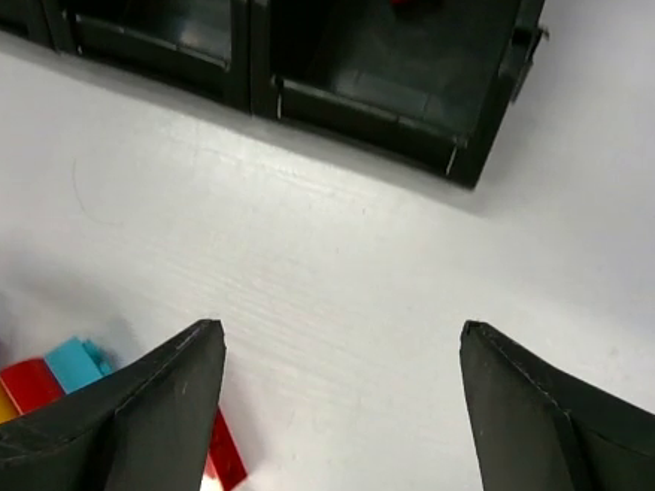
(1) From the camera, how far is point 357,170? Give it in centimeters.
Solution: About 32.2 centimeters
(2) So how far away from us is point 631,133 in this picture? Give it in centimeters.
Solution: About 29.9 centimeters
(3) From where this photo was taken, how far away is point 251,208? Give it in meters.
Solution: About 0.330 meters
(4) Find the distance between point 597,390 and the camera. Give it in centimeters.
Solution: About 9.5 centimeters
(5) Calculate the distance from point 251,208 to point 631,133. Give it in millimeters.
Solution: About 205 millimeters
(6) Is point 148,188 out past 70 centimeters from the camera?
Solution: No
